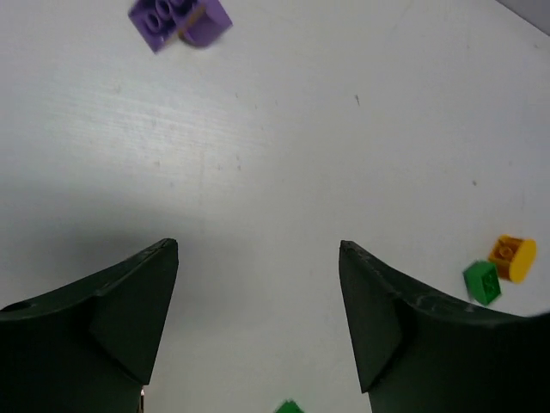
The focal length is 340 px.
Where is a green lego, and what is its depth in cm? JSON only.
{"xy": [482, 274], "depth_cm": 41.1}
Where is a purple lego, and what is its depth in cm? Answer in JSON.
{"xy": [199, 21], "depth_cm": 23.8}
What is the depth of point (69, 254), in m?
0.25
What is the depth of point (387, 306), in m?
0.09
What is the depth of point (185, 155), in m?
0.27
